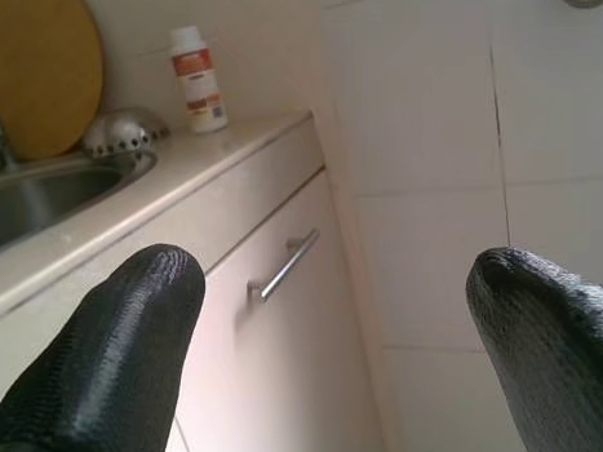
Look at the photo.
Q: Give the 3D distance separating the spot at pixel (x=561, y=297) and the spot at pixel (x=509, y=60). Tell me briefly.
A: I'd say 544 millimetres.
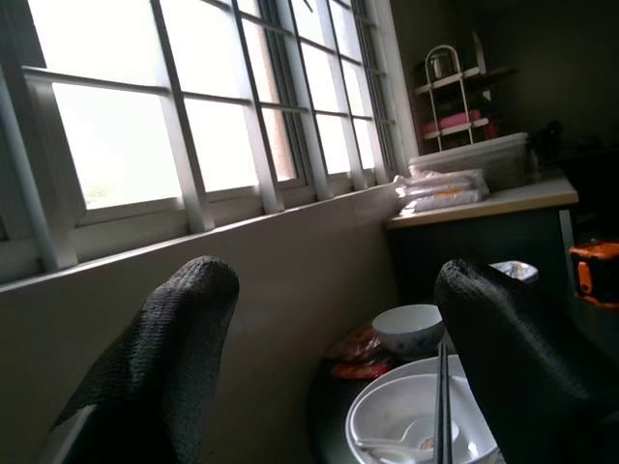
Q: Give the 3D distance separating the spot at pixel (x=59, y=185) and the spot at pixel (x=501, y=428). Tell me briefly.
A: I'd say 491 millimetres.
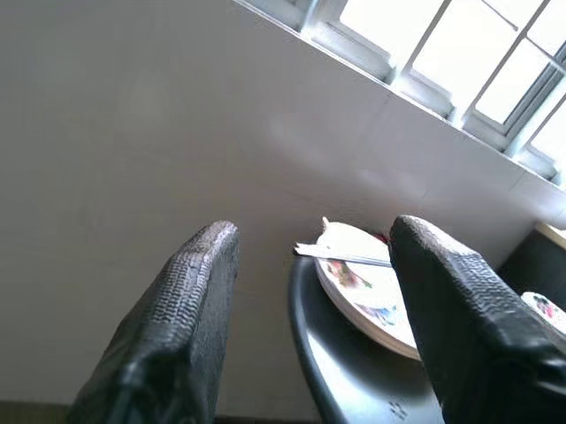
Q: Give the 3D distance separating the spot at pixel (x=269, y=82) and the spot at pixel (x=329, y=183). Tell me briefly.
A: I'd say 202 millimetres.
